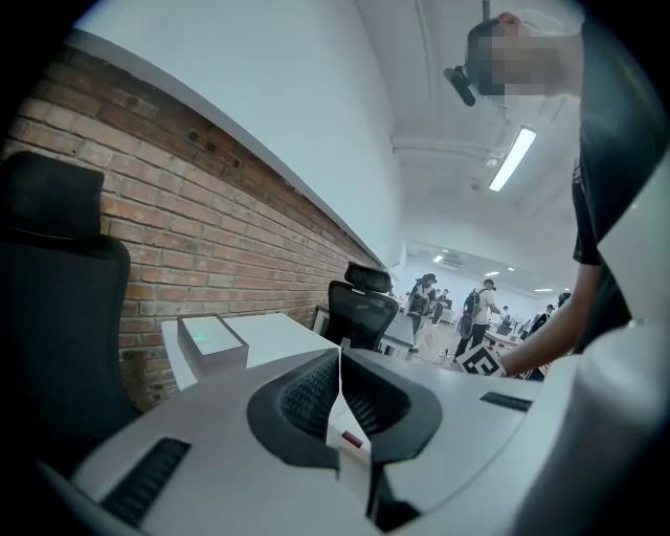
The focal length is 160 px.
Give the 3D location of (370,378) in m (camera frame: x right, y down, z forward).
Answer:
(0.018, 0.061, 0.079)

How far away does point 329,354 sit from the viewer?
0.319ft

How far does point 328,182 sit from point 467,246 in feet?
10.162

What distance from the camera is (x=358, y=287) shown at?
3.442 ft

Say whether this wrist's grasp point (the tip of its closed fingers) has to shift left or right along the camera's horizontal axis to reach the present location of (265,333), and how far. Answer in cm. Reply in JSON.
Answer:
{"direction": "left", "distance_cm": 31.7}

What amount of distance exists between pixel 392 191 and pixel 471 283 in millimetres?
3298

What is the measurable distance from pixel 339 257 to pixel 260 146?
1.148 m

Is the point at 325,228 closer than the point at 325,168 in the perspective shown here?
No

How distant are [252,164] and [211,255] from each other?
0.417 m

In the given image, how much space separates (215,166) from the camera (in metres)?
0.430

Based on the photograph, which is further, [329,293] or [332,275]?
[332,275]

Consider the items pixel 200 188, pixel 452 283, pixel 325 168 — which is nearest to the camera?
pixel 200 188

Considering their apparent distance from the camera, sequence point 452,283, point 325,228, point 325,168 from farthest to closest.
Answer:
point 452,283 → point 325,228 → point 325,168

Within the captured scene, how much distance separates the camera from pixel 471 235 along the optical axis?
2513 mm

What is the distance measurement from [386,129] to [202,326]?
7.438 feet

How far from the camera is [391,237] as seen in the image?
272.9 cm

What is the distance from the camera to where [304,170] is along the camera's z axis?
2.132ft

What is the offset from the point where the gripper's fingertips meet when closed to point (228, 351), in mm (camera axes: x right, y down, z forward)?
(-263, 136, 195)

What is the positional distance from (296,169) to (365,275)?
2.436 feet

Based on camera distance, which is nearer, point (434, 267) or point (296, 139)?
point (296, 139)

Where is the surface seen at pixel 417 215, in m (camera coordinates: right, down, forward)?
(1.659, -1.158, 3.007)

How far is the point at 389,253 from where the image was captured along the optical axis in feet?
10.098

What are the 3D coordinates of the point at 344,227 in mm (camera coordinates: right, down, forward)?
(59, -350, 1266)

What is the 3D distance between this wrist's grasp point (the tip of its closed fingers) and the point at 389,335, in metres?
1.133

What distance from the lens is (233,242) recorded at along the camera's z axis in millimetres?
592

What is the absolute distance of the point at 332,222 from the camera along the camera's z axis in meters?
1.227

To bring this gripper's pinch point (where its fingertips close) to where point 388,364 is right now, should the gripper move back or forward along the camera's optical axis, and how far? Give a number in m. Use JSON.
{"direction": "back", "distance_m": 0.022}
